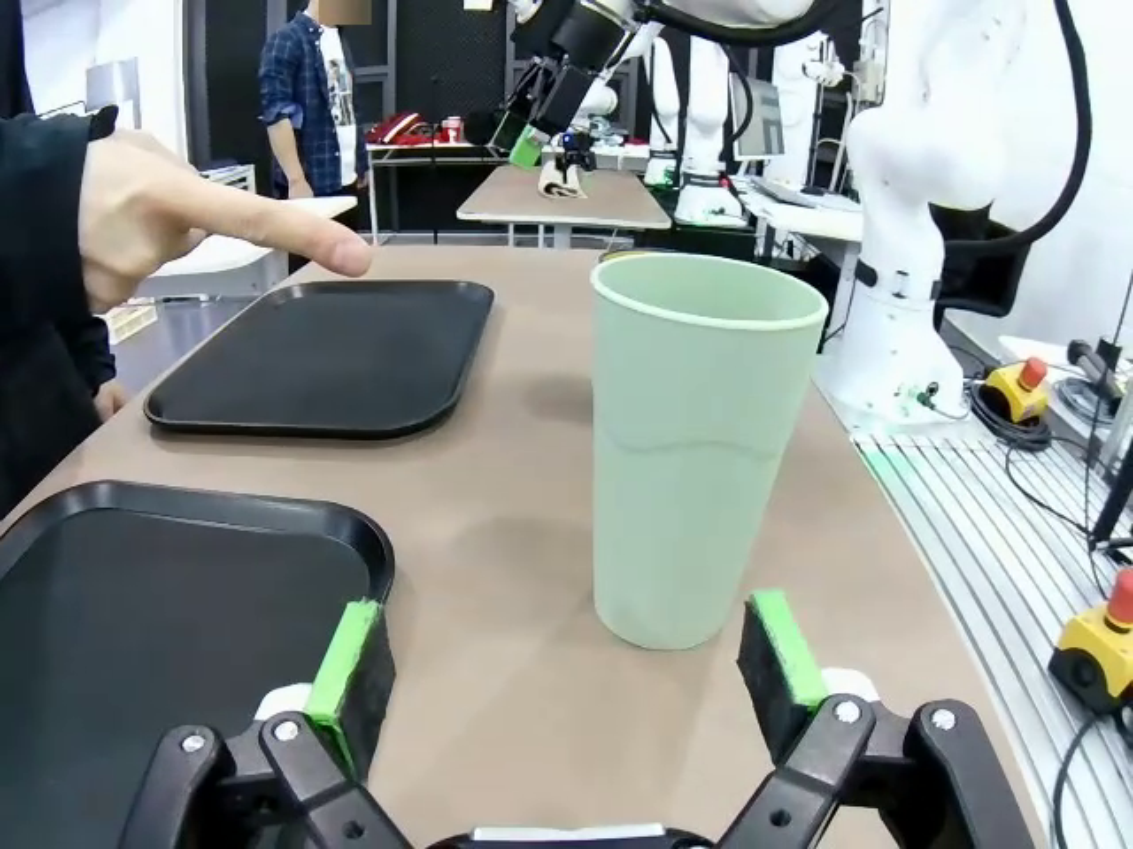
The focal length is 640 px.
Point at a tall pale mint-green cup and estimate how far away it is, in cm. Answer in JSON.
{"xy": [705, 340], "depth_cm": 19.6}
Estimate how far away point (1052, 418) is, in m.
0.775
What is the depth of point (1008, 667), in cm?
41.9
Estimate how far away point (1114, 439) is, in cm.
64.7
